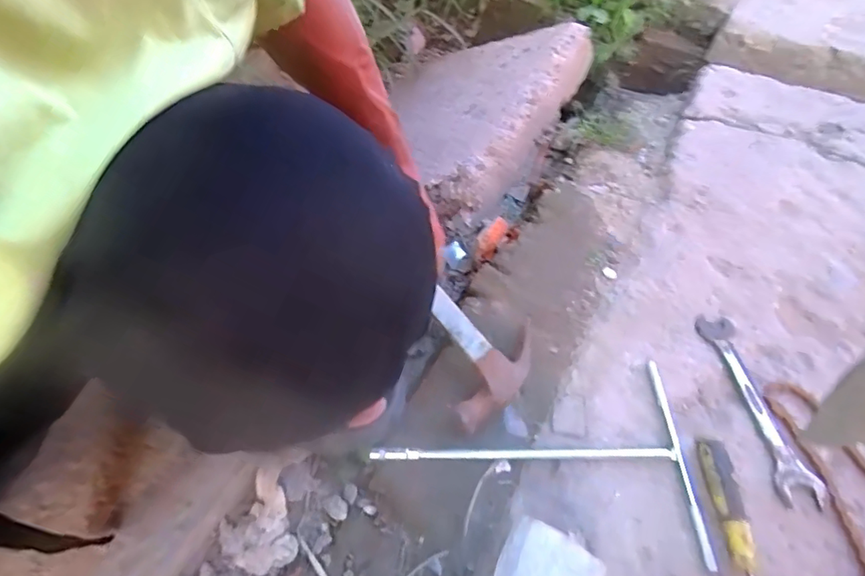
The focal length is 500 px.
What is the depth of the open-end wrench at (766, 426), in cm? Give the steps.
Opposite edges: (711, 320), (820, 509)
Physical size across the view ≈ 21.7 cm
Size in pixels = √((820 - 711)² + (509 - 320)²) = 218 px
Depth = focal length × physical size / size in pixels = 500 × 21.7 / 218 = 49.8 cm
